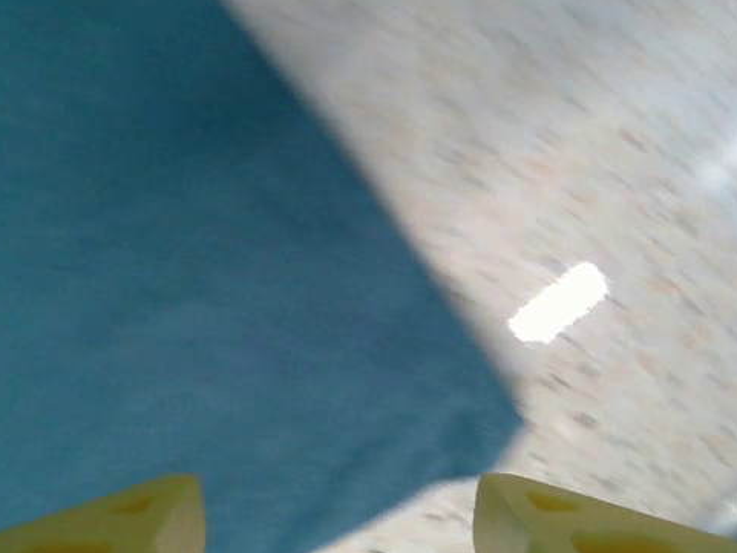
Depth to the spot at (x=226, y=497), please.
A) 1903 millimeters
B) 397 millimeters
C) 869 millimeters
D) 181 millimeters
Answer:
D
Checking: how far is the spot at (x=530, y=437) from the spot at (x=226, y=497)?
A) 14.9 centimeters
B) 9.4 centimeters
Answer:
B
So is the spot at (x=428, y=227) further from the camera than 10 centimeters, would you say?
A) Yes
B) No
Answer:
A
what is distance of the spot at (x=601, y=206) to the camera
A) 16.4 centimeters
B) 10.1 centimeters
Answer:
A
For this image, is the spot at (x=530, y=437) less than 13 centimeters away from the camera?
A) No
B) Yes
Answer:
A
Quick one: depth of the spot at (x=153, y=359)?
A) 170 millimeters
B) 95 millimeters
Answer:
A
